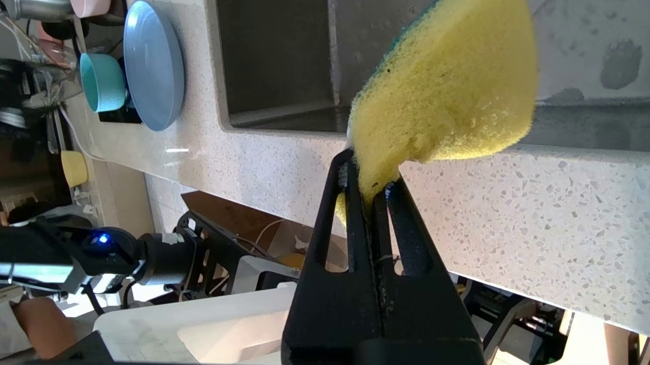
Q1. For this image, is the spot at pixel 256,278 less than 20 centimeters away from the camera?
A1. Nope.

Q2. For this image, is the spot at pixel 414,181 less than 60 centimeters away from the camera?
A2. Yep.

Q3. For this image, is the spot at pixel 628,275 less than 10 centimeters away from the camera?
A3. Nope.

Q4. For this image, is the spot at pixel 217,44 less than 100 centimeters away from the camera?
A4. Yep.

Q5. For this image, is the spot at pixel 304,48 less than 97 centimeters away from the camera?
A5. Yep.

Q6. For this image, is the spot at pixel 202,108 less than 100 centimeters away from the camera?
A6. Yep.

